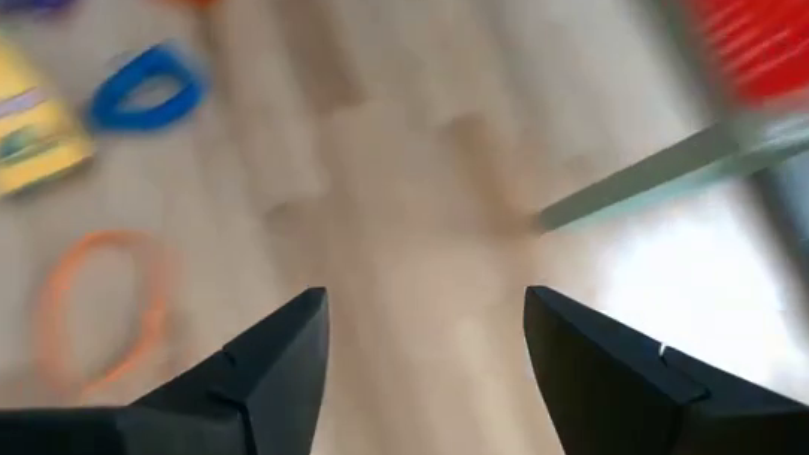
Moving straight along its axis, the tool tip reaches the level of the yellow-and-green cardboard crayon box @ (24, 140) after 108 mm.
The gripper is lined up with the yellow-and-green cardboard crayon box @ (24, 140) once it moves 169 mm to the left and 15 mm up.
